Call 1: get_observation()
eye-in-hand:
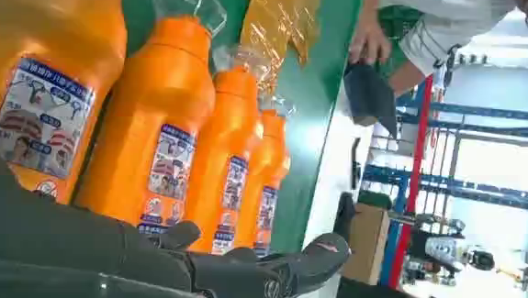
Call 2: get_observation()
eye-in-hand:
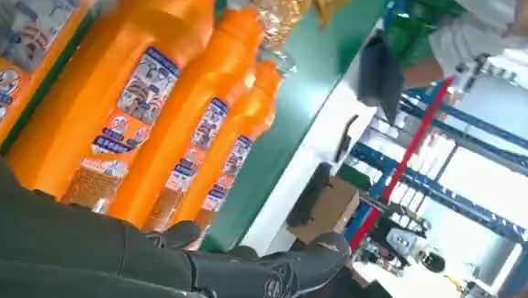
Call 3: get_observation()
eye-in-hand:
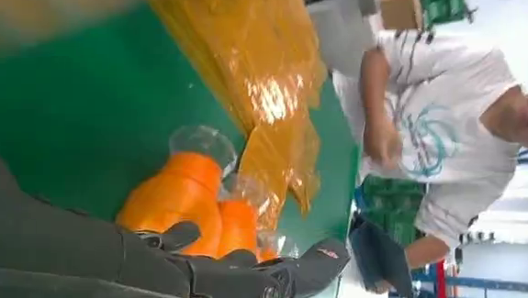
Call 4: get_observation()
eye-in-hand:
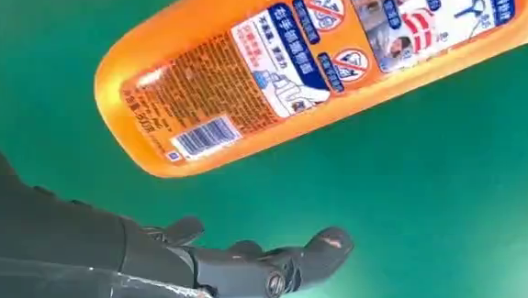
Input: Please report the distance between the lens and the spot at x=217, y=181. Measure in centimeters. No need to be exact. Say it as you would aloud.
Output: Twenty-nine centimetres.
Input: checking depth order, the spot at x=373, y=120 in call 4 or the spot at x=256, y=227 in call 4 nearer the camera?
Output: The spot at x=373, y=120 in call 4.
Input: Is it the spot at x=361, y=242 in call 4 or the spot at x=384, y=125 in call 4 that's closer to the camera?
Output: The spot at x=384, y=125 in call 4.
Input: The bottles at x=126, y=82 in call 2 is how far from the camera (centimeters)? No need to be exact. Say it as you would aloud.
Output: Twenty-seven centimetres.
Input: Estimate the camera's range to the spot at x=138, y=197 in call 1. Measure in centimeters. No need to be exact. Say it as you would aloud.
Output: Twenty-seven centimetres.
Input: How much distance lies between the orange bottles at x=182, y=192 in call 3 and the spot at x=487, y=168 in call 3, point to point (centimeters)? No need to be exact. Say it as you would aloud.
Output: Ninety-five centimetres.
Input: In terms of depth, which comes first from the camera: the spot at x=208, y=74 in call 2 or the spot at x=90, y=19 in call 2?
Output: The spot at x=90, y=19 in call 2.
